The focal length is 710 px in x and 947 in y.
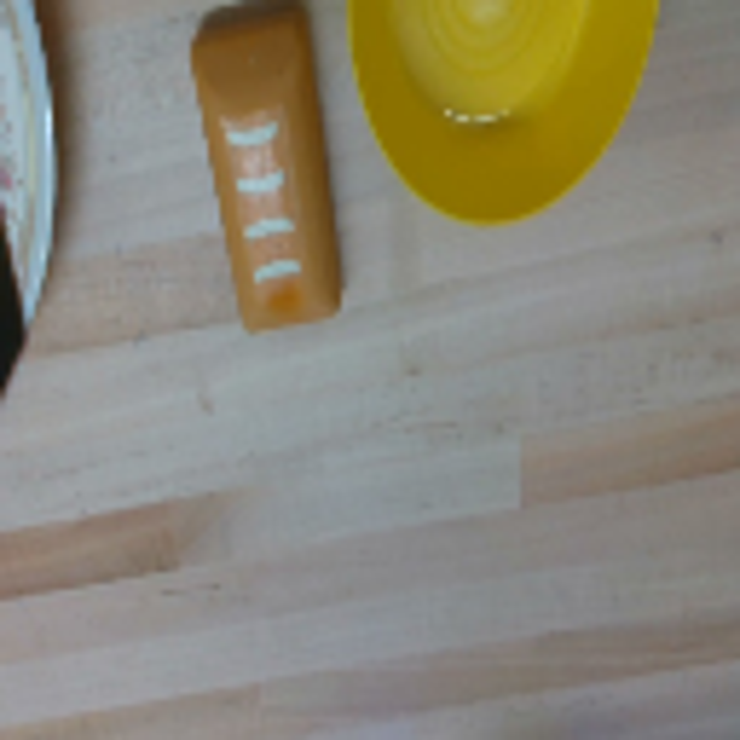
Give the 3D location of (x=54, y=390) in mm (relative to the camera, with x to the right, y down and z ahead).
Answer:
(-159, 8, 363)

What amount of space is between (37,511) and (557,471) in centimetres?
28.0

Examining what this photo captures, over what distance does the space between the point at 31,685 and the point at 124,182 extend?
0.248 metres

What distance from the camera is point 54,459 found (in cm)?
37.7

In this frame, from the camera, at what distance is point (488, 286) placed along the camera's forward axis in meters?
0.345

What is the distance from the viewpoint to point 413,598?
0.412 meters

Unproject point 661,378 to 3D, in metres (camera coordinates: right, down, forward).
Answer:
(0.148, 0.004, 0.366)

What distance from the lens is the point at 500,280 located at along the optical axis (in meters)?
0.345

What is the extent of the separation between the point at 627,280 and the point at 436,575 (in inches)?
6.28

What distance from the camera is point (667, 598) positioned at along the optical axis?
414 mm

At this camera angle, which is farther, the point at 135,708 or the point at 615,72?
the point at 135,708

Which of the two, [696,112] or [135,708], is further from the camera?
[135,708]

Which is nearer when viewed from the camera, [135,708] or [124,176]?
[124,176]

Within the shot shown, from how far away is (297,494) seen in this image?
38.6 cm

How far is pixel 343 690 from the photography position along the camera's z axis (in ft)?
1.432

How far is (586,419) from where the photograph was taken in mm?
373

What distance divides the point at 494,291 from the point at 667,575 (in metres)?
0.170

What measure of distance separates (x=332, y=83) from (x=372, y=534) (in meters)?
0.184

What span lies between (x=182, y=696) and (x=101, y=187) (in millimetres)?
237

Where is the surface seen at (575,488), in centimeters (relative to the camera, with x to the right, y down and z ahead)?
(11.0, 4.9, 38.8)

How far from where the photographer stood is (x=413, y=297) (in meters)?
0.347
